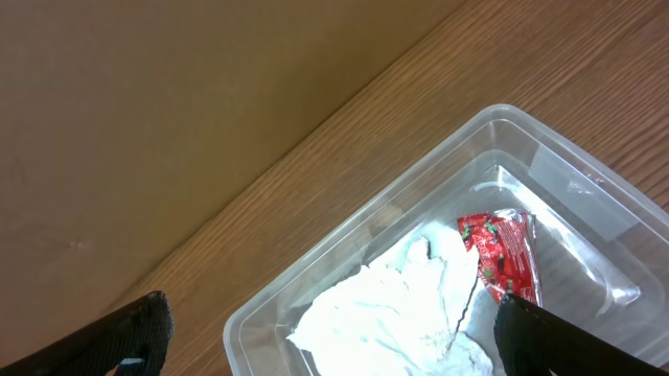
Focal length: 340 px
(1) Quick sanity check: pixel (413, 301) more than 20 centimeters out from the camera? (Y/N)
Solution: Y
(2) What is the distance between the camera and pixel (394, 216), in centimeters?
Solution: around 35.9 centimeters
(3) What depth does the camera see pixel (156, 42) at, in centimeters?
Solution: around 28.7 centimeters
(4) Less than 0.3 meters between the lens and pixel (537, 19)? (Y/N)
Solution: N
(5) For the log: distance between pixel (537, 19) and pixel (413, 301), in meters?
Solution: around 0.348 meters
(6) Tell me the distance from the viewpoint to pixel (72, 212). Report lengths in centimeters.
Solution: around 36.8 centimeters
